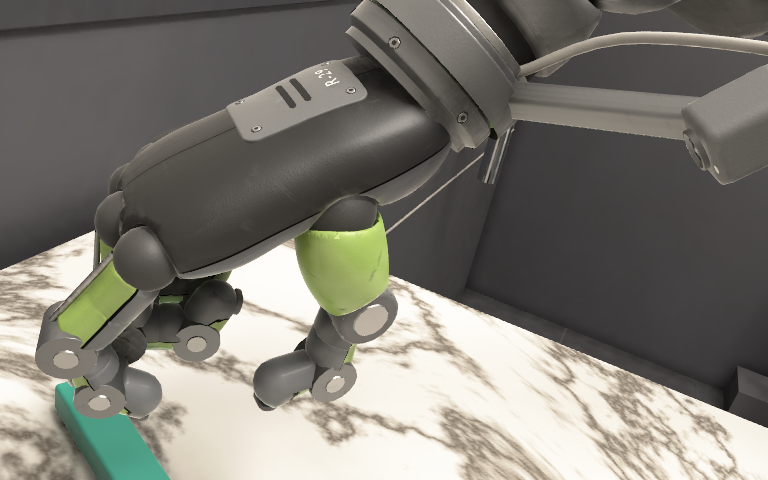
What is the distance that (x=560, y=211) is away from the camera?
2203 millimetres

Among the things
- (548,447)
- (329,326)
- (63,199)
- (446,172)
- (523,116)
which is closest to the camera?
(523,116)

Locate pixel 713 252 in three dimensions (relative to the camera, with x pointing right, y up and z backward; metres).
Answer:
(0.926, -0.035, -2.069)

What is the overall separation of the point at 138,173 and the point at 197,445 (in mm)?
189

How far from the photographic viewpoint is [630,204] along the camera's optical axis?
6.942ft

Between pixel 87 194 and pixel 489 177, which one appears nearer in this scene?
pixel 87 194

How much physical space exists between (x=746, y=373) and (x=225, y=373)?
6.724 feet

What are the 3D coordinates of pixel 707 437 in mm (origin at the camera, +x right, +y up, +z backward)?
(205, -125, -467)

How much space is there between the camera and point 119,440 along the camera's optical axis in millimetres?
335

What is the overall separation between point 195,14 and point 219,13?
1.33 inches

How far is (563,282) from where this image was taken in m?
2.272

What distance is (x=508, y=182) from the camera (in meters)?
2.237

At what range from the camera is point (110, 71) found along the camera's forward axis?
53.1cm

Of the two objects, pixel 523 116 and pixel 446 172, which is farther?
pixel 446 172

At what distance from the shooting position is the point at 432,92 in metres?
0.216

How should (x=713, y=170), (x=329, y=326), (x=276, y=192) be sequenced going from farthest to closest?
(x=329, y=326) → (x=276, y=192) → (x=713, y=170)

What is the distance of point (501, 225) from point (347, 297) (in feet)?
6.880

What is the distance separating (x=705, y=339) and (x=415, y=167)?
2.171 metres

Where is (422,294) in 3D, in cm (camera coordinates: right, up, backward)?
(2.9, -4.1, -55.2)

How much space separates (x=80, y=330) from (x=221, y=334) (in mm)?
243

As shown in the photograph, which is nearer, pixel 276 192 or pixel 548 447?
pixel 276 192

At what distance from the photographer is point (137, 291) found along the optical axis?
205 mm

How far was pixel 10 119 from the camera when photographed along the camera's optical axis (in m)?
0.464
